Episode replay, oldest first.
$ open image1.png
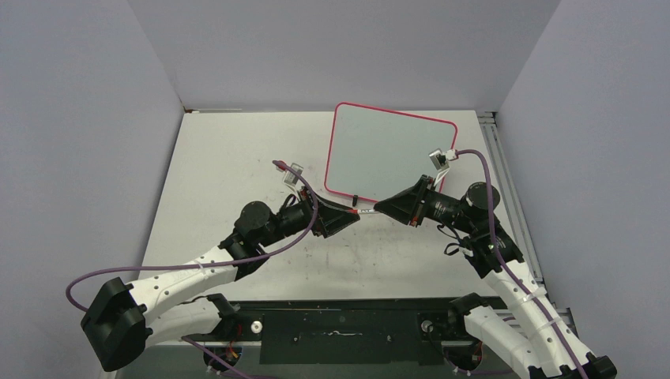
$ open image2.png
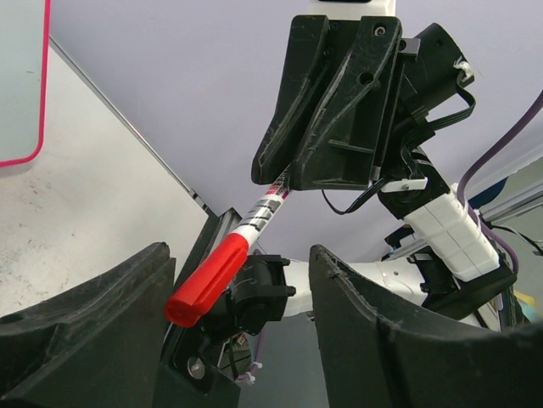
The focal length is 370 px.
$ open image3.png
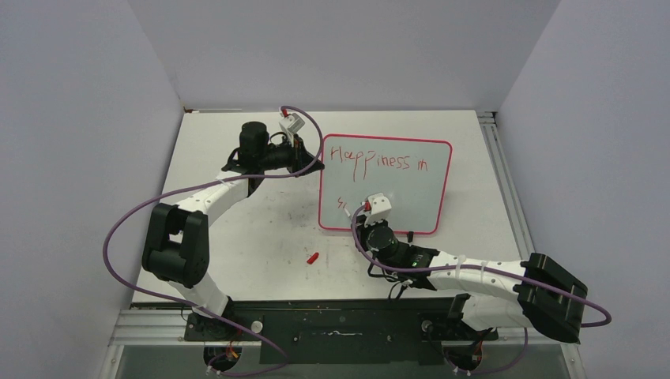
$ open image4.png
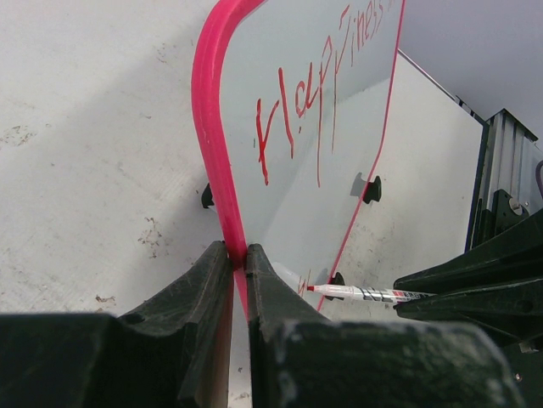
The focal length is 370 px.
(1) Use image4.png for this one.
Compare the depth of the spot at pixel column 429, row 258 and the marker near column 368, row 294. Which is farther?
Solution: The spot at pixel column 429, row 258
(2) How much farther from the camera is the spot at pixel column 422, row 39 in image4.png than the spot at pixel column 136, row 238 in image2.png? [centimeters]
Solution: 16.6 centimeters
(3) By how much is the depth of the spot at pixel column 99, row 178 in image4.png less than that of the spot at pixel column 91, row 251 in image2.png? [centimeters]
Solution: 13.1 centimeters
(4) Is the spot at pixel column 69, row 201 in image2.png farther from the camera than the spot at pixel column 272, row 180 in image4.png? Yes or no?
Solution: Yes
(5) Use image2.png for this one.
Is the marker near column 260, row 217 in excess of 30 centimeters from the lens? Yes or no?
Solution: No
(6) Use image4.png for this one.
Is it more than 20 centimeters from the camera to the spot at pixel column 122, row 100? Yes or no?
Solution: Yes
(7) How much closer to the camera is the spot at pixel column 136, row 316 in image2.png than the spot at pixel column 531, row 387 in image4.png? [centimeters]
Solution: 36.9 centimeters
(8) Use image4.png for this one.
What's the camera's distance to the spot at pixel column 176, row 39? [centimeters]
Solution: 41.5 centimeters
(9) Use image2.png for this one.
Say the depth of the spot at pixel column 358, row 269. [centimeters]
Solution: 50.5 centimeters
